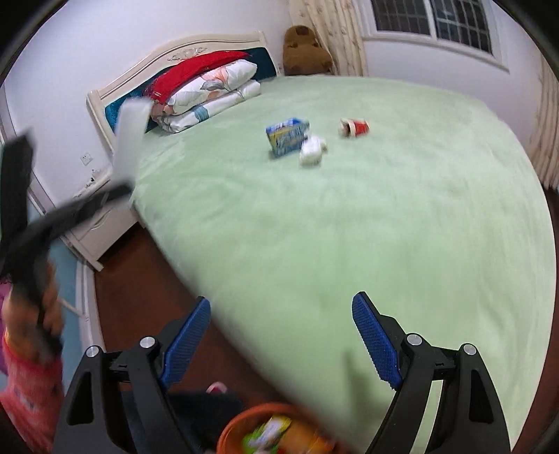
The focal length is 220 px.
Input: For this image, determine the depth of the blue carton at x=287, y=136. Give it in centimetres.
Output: 38.6
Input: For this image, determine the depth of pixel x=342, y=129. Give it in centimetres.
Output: 41.7
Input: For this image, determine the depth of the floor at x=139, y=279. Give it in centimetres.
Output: 101.5
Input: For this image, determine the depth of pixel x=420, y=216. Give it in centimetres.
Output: 22.0
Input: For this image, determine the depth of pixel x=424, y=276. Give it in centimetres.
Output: 17.0
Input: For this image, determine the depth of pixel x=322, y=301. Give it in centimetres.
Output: 18.6
